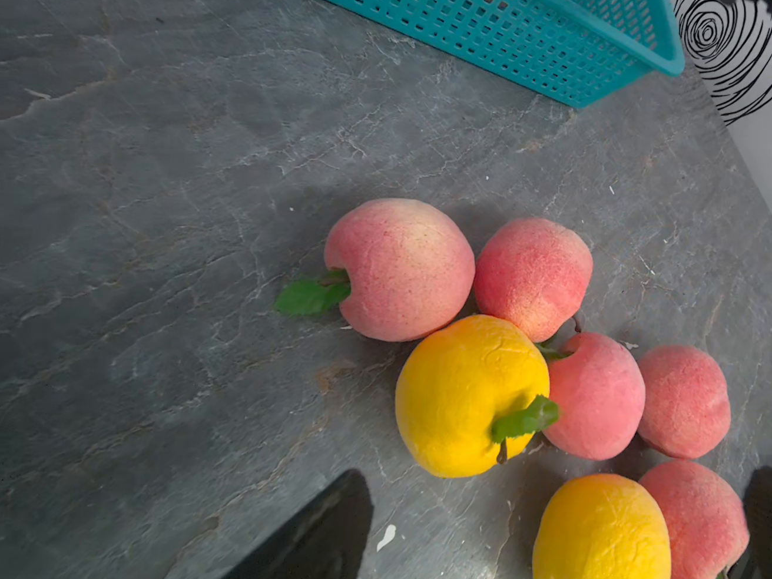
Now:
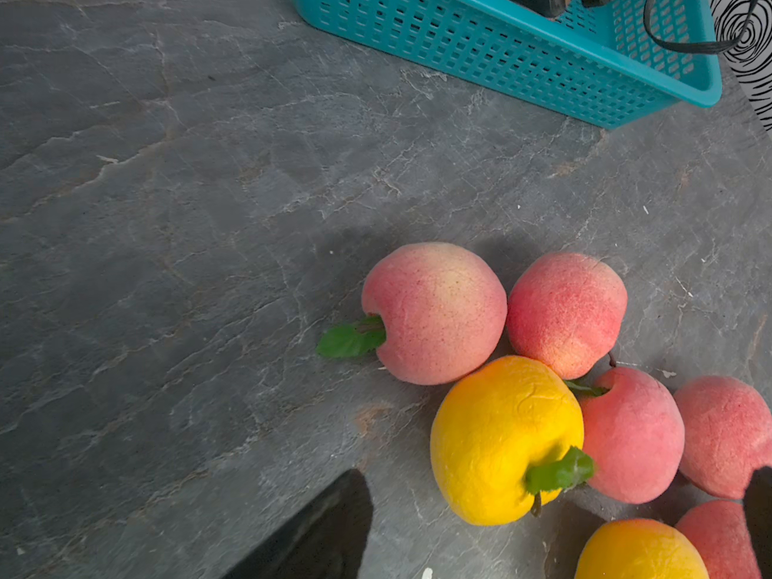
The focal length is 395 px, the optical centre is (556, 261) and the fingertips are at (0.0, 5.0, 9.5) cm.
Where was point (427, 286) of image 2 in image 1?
[394, 237]
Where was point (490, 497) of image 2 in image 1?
[456, 445]
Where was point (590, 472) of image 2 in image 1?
[555, 418]
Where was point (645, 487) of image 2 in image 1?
[607, 443]
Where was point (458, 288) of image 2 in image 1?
[426, 241]
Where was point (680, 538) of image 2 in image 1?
[639, 488]
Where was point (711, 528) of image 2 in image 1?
[668, 483]
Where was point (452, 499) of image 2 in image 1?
[418, 449]
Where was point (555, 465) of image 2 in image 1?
[521, 413]
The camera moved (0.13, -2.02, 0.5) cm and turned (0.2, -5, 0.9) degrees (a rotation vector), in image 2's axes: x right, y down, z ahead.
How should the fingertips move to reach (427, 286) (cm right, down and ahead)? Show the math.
Same point in image 1: (394, 237)
Lens distortion: small, but non-square pixels can throw off triangulation
Depth by eye ≈ 19.1 cm
Right of the camera = (x - centre x) * depth / focal length = (427 - 556) * 19.1 / 395 = -6.2 cm
Down from the camera = (y - centre y) * depth / focal length = (286 - 261) * 19.1 / 395 = 1.2 cm
From the fingertips = (right, down, depth) - fingertips = (-6.2, 1.2, 19.1) - (0.0, 5.0, 9.5) = (-6.2, -3.8, 9.6) cm
Between the fingers? no
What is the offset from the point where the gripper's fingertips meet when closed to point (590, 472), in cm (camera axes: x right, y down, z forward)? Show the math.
Same point in image 1: (555, 418)
Lens distortion: small
Corrected for the turn = (555, 418) rotated by (-0.2, 5, -0.9) degrees = (592, 420)
Disparity in y = 420 - 472 = -52 px
Pixels from centre = 420 - 261 = 159 px
Depth = (focal length * move down - pixels from centre * move ahead) / disparity = (395 * (-2.02) - 159 * 0.5) / (-52) = (-797.9 - 79.5) / (-52) = -877.4 / (-52) = 16.9 cm
Right of the camera ≈ 1.4 cm
Down from the camera ≈ 8.5 cm
From the fingertips = (right, down, depth) - fingertips = (1.4, 8.5, 16.9) - (0.0, 5.0, 9.5) = (1.4, 3.5, 7.4) cm
Between the fingers? no
